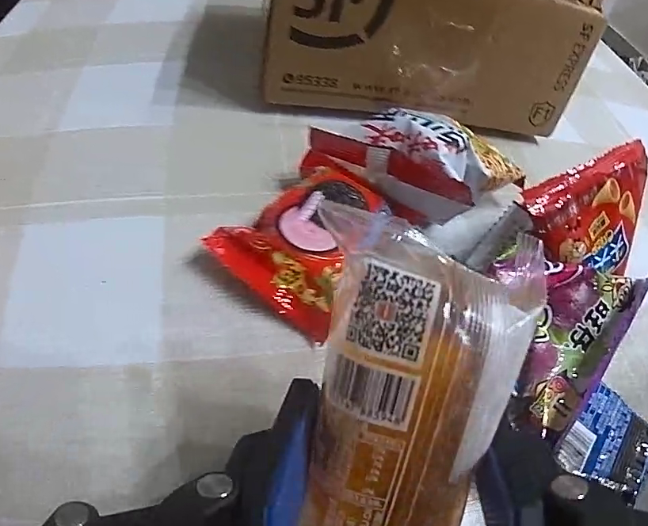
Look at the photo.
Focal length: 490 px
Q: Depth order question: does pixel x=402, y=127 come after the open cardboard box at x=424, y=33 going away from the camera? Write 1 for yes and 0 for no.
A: 0
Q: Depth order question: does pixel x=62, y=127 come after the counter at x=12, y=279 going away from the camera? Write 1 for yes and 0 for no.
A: 1
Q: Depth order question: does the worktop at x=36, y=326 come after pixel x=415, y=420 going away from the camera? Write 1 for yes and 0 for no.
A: 1
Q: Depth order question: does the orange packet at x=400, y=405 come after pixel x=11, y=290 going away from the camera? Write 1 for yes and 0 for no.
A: 0
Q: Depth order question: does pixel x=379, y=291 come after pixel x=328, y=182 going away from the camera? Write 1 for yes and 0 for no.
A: 0
